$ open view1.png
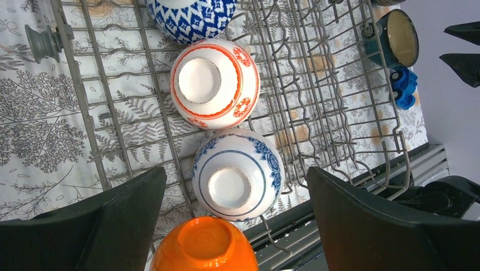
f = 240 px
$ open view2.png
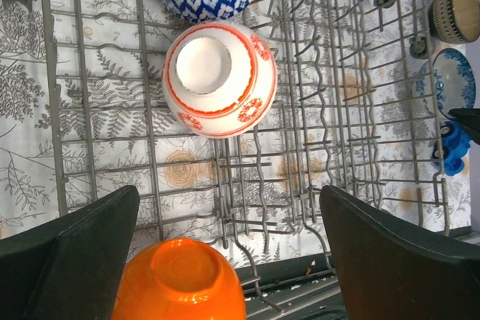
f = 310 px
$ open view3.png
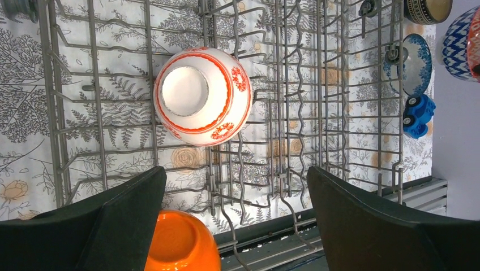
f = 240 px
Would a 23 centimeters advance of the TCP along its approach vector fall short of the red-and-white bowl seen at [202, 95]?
no
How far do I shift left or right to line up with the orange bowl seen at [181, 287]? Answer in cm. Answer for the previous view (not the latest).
left by 3.6 centimeters
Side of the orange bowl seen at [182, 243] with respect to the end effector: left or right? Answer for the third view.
left
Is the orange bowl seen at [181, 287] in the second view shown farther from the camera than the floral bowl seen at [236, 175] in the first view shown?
no
